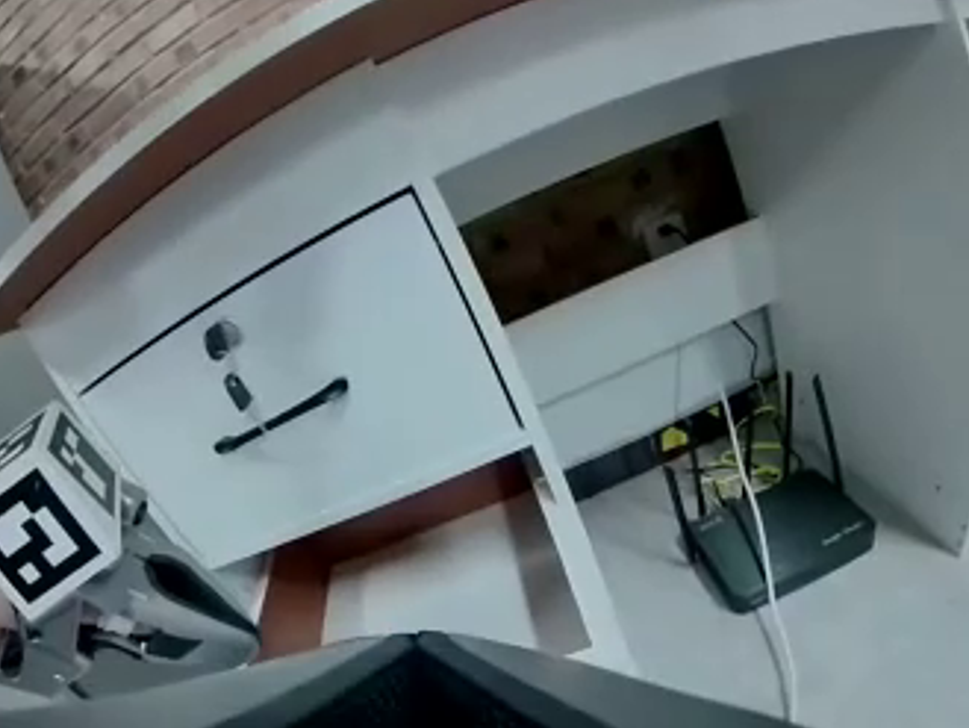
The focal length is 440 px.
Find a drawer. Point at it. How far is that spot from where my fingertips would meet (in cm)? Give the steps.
Where the fingertips would meet: at (393, 628), depth ≈ 10.7 cm
Drawer: at (363, 310), depth ≈ 27.5 cm
Ahead = object depth − fingertip depth = 27.5 − 10.7 = 16.8 cm
Right of the fingertips ≈ -2.9 cm
Down from the fingertips ≈ -12.2 cm
Total distance = √(ahead² + right² + down²) = √(16.8² + (-2.9)² + (-12.2)²) = 21.0 cm
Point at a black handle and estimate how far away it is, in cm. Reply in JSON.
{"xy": [340, 387], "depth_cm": 28.5}
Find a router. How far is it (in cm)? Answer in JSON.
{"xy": [817, 523], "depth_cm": 52.2}
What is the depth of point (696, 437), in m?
0.847
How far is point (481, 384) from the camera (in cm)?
29.4
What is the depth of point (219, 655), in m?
0.243
